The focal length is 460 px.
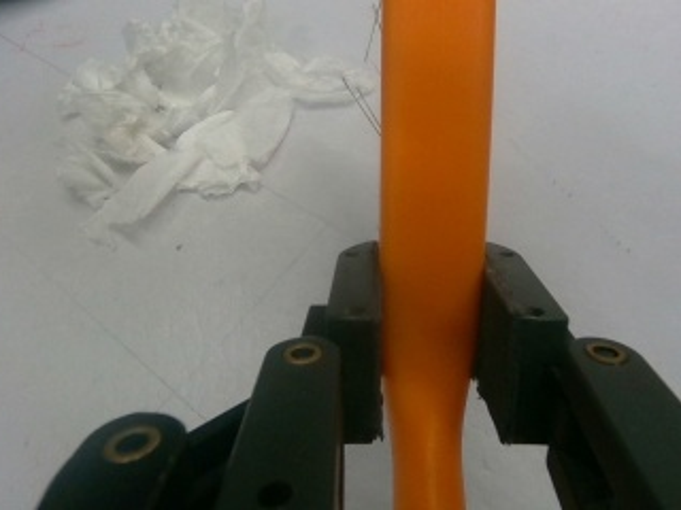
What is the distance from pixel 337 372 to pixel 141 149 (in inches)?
8.94

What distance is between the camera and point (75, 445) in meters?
0.174

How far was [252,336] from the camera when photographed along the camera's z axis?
0.605ft

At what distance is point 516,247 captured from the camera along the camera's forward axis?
0.186m

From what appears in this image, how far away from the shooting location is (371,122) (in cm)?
23.8

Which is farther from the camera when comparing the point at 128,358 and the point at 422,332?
the point at 128,358

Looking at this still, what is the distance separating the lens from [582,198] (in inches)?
7.59

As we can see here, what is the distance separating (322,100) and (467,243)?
18.9 cm

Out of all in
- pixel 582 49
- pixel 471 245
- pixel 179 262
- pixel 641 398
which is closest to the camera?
pixel 641 398

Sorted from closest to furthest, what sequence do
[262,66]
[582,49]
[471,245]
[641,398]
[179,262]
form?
[641,398] < [471,245] < [179,262] < [582,49] < [262,66]

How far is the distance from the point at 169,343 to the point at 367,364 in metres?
0.135

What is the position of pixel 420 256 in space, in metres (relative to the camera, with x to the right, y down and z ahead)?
(0.015, 0.000, 0.088)

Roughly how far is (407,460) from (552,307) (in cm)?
4.5

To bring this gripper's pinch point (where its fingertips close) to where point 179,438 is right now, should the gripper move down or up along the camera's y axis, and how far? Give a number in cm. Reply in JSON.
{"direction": "down", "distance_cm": 1.7}

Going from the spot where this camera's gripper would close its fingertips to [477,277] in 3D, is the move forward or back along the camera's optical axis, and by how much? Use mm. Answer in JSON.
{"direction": "back", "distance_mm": 22}

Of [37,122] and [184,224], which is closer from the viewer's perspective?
[184,224]

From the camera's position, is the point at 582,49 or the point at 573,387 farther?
the point at 582,49

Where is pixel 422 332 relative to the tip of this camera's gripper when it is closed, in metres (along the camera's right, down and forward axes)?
(-0.003, 0.009, -0.021)

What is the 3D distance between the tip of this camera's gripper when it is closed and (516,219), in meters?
0.101

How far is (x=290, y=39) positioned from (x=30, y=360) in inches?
8.62

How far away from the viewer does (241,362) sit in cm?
18.0

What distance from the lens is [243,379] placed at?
0.577 ft

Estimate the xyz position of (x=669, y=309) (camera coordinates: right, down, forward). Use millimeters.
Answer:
(122, 20, 161)

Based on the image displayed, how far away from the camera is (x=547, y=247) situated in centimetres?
18.3

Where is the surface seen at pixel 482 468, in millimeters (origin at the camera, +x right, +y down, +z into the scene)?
(46, 69, 145)

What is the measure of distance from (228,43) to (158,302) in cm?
18.2

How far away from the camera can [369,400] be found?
78mm
